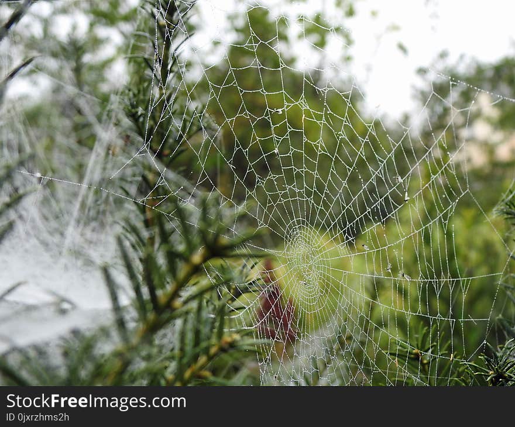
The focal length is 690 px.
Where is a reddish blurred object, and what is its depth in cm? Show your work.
Position in the image: (275, 310)
Endpoints: (264, 260), (284, 343)
Size in pixels = sqrt((284 - 264)^2 + (343 - 260)^2) = 85 px
True size: about 8.5 cm
Depth = focal length * true size / size in pixels = 690 * 8.5 / 85 = 69.0 cm
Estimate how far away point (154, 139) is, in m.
0.49
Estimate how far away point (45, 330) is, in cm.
37.3
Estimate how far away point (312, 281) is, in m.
0.82
